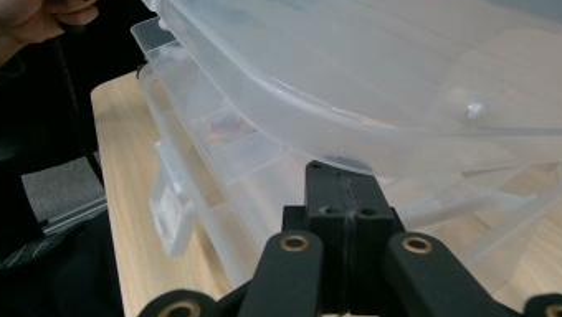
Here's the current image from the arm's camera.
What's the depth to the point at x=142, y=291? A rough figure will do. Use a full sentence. From the look of it, the point at x=142, y=291 is 29 centimeters from the camera.
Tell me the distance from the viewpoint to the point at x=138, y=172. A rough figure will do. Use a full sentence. The distance between the lens and the point at x=138, y=172 is 41 centimeters.
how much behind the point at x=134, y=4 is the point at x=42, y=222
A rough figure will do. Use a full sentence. The distance from the camera to the point at x=42, y=222 exceeds that to the point at x=134, y=4 by 35 centimeters.
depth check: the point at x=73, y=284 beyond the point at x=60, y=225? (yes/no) No
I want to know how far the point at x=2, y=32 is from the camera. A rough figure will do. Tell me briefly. The point at x=2, y=32 sits 37 centimeters from the camera.
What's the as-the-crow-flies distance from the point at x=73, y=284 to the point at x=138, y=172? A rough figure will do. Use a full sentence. In the real scene, the point at x=73, y=284 and the point at x=138, y=172 are separated by 13 centimeters, point to point.
